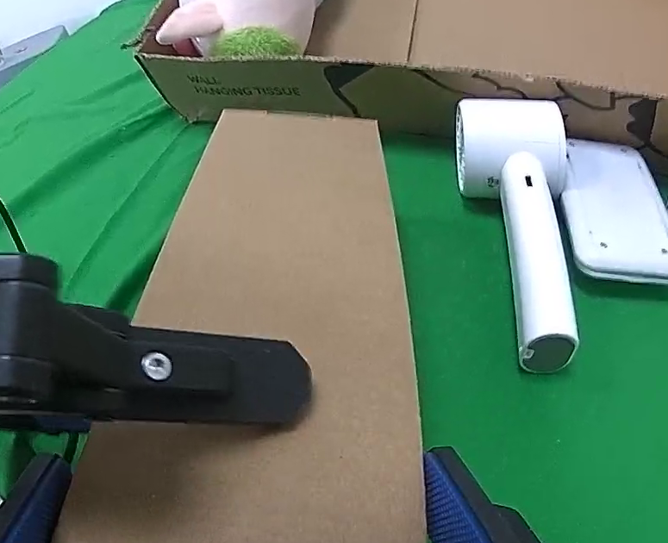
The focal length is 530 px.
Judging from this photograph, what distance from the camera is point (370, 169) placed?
0.633 feet

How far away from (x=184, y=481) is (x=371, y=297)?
7.0 cm

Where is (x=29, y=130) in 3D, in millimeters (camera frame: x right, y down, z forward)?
(-281, -139, 429)

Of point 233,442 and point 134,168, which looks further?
point 134,168

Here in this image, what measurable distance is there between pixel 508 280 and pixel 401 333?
5.48 inches

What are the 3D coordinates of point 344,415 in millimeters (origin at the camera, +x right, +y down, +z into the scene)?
(3, 32, 115)

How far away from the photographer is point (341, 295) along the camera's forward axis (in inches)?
5.63

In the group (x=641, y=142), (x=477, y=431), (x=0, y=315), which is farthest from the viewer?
(x=641, y=142)

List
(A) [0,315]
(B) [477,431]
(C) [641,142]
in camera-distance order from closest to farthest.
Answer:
(A) [0,315] → (B) [477,431] → (C) [641,142]

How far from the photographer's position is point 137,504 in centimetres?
9.1

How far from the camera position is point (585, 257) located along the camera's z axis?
0.788ft

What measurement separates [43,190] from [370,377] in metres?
0.337

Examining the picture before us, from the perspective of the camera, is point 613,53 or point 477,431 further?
point 613,53

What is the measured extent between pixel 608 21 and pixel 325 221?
1.246 feet

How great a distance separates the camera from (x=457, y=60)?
366 mm

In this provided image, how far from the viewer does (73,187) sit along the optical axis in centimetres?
35.6

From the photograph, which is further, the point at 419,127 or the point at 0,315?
the point at 419,127

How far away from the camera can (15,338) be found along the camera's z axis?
5.3 cm

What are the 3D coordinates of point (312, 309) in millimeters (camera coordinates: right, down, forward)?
(-6, 10, 138)

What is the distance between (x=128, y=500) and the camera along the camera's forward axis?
0.092 metres

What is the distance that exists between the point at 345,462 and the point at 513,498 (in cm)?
11.8

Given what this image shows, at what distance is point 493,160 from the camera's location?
271mm

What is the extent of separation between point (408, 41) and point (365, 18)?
1.97 inches
